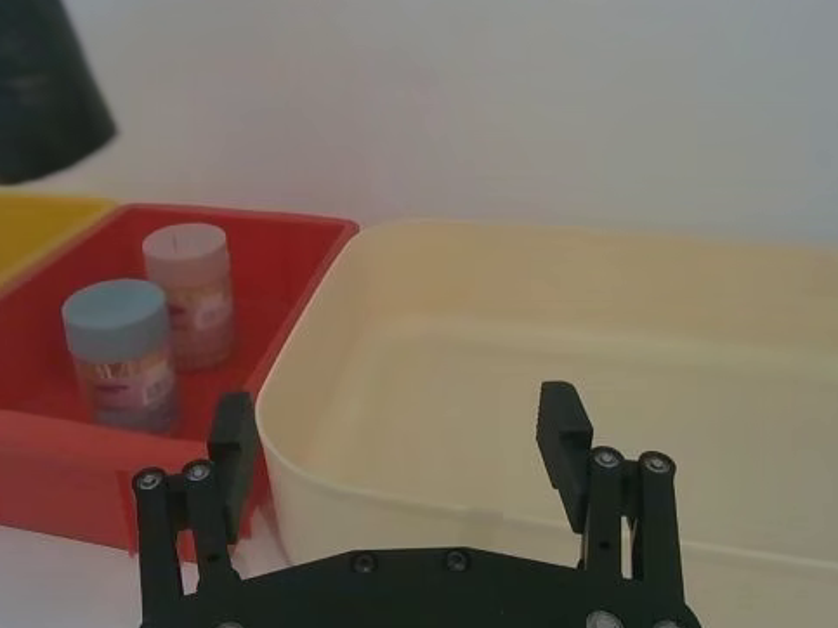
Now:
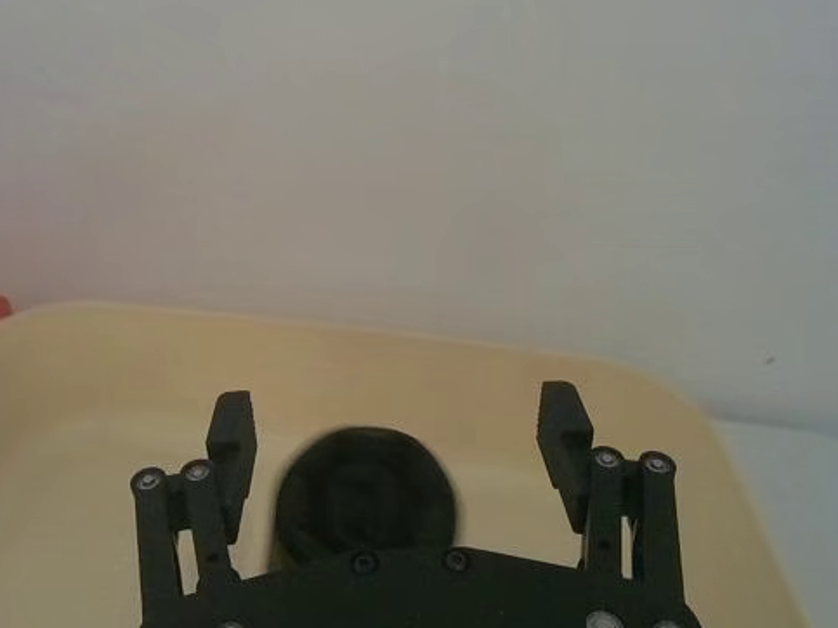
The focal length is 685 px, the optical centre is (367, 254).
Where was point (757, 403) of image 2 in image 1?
out of view
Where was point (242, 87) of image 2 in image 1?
[536, 50]
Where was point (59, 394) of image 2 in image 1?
[386, 297]
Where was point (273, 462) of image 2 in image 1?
[562, 352]
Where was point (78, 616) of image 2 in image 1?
[456, 442]
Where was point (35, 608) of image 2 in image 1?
[420, 436]
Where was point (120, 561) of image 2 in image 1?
[471, 410]
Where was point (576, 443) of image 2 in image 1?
on the gripper
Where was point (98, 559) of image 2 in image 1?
[453, 408]
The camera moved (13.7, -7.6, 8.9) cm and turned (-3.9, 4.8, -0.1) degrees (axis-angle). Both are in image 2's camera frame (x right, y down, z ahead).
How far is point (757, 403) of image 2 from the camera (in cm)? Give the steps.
Same point in image 1: out of view, so can't triangulate
Depth ≈ 39.7 cm
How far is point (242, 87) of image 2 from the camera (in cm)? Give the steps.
Same point in image 1: (536, 50)
Lens distortion: small
Corrected for the turn = (536, 50) rotated by (3.9, -4.8, 0.1) degrees = (480, 2)
Parallax in x = 480 − 242 = 238 px
Pixels from centre = 480 − 367 = 113 px
Depth = (focal length × move right − pixels from centre × move ahead) ÷ parallax = (685 × 13.7 − 113 × 8.9) ÷ 238 = (9384.5 − 1005.7) ÷ 238 = 8378.8 ÷ 238 = 35.2 cm
